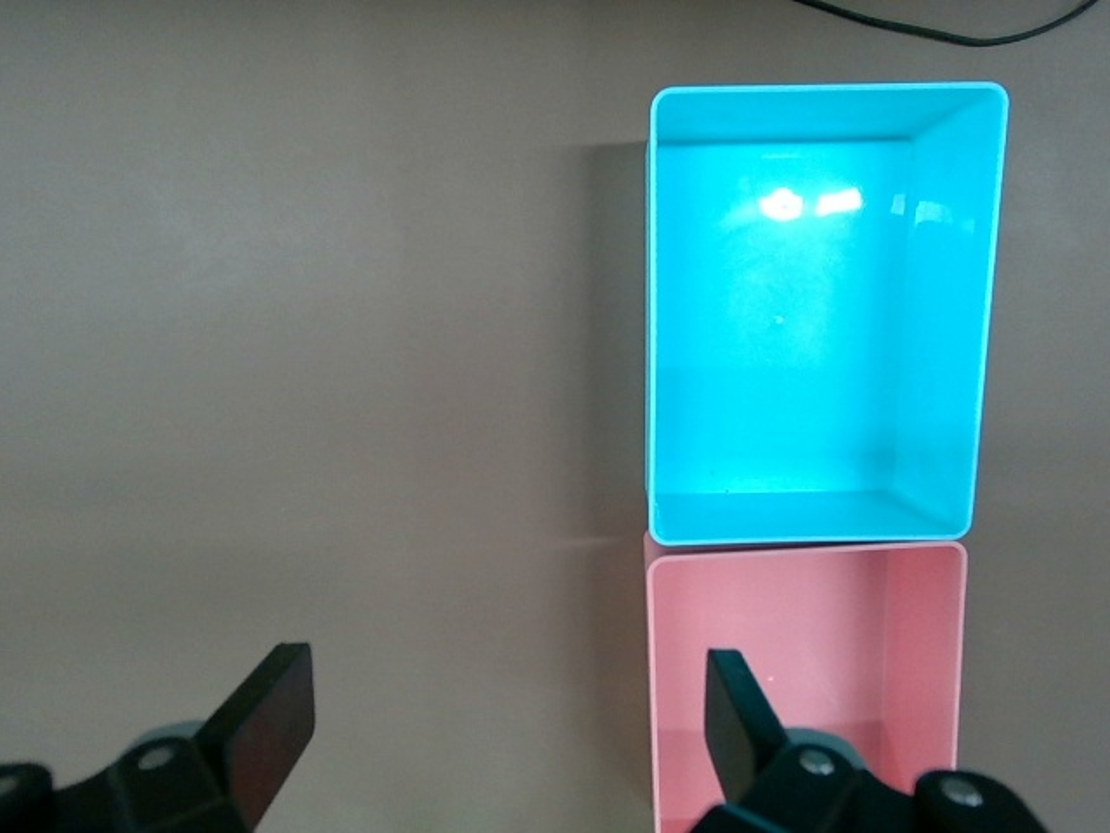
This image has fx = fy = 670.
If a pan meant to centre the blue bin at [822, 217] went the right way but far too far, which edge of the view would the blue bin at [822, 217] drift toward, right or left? Left.
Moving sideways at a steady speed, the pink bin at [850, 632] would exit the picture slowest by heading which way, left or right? Left.
